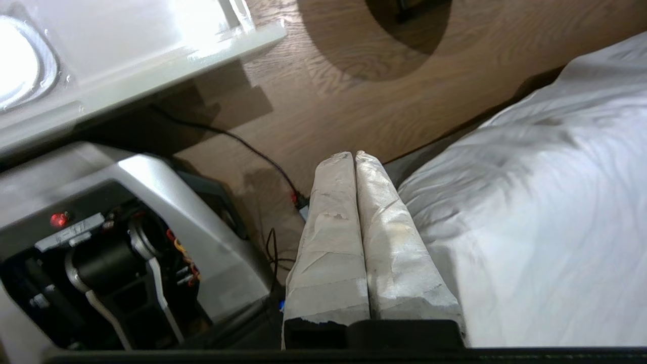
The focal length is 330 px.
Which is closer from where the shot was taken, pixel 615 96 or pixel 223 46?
pixel 223 46

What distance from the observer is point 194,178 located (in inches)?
27.98

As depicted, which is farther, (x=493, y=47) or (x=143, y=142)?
(x=493, y=47)

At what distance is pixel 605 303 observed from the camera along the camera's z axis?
0.578m

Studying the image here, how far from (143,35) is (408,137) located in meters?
0.817

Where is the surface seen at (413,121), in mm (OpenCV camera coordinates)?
(289, -208, 1073)

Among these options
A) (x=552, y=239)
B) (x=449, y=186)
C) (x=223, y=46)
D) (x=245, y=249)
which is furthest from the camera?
(x=245, y=249)

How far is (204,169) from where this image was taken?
915 mm

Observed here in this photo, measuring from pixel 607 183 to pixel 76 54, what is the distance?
0.885 m

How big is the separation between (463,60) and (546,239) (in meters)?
0.737

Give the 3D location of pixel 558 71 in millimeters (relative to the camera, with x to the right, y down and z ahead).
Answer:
(871, -423, 1204)

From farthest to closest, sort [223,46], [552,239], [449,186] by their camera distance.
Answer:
[449,186] > [552,239] > [223,46]

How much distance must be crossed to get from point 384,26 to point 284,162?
502 millimetres

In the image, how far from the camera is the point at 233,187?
952 millimetres

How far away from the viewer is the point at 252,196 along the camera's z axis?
3.198 ft

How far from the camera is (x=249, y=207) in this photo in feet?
3.213

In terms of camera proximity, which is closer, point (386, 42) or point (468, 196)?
point (468, 196)

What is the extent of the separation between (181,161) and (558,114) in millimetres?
921

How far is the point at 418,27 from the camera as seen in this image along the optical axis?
1001 millimetres

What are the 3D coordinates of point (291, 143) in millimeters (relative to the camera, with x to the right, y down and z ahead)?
(-100, -123, 971)

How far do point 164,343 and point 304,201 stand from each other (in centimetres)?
50.6

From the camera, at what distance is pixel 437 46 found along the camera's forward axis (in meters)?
1.036

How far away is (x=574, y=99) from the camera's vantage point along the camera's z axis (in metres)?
0.750
